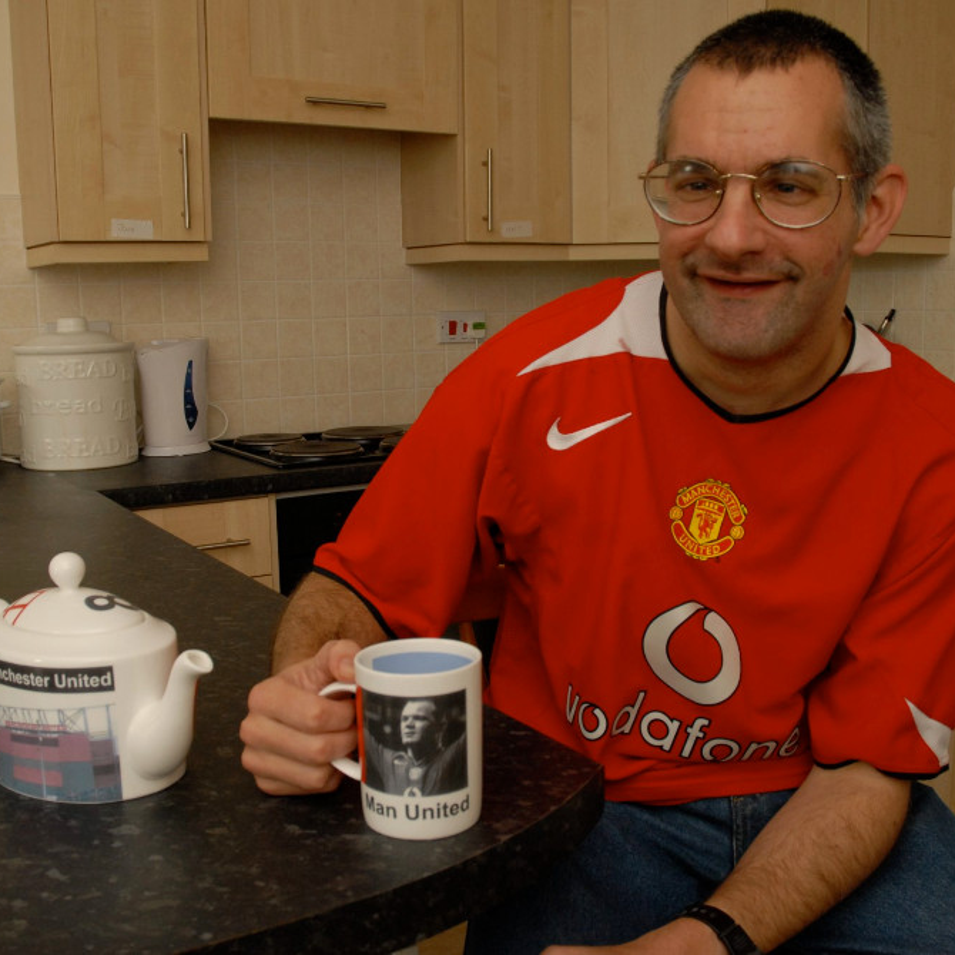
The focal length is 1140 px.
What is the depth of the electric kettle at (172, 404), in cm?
271.3
